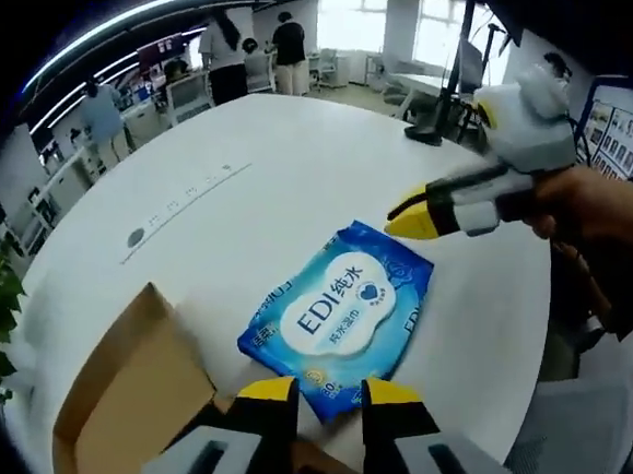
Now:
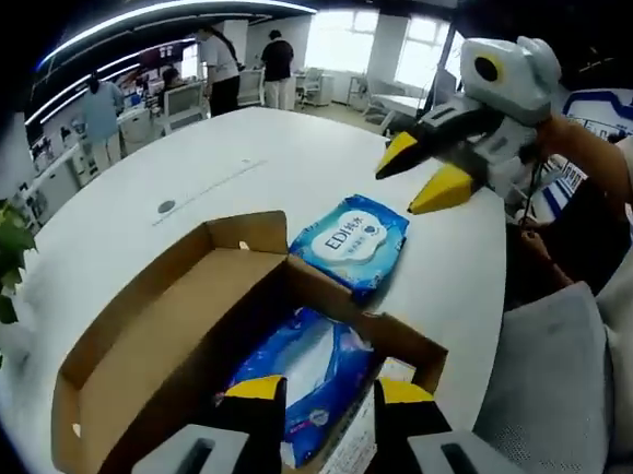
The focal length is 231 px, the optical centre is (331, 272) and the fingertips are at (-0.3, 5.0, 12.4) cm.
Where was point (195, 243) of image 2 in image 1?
[143, 310]
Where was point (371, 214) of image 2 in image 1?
[375, 259]
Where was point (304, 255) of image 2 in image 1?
[267, 339]
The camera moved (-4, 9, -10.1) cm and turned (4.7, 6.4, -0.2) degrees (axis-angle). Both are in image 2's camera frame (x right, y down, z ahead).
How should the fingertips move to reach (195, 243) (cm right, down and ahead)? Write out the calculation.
Same point in image 1: (143, 310)
Lens distortion: too large to triangulate
Depth by eye ≈ 25.7 cm
Right of the camera ≈ -17.4 cm
Down from the camera ≈ -3.8 cm
Offset = (right, down, depth) - fingertips = (-17.4, -3.8, 25.7) - (-0.3, 5.0, 12.4) = (-17.1, -8.8, 13.3) cm
Would closing now pinch that exact spot? no
